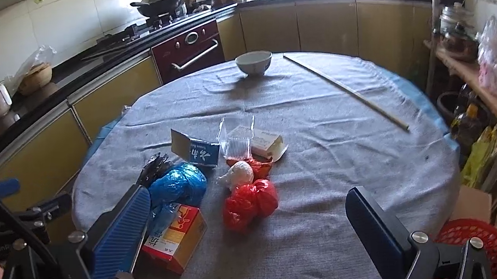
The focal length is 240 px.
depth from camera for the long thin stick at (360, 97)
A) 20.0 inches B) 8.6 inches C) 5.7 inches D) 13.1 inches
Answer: A) 20.0 inches
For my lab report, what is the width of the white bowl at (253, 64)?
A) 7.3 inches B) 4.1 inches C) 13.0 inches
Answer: B) 4.1 inches
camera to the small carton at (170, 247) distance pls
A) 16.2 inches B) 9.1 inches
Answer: B) 9.1 inches
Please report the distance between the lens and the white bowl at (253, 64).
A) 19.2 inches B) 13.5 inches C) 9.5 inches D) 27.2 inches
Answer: D) 27.2 inches
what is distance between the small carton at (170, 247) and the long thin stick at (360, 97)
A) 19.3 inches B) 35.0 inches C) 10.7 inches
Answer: A) 19.3 inches
